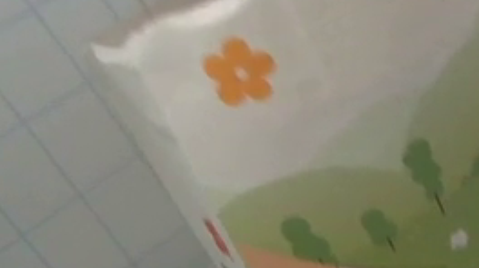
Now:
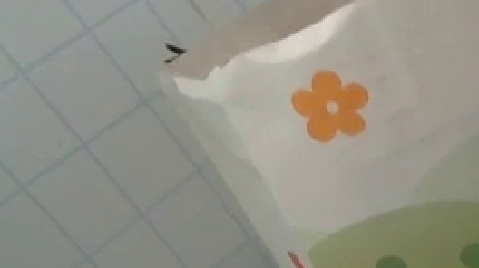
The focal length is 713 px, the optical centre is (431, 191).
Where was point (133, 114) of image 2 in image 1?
[75, 96]
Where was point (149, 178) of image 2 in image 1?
[89, 159]
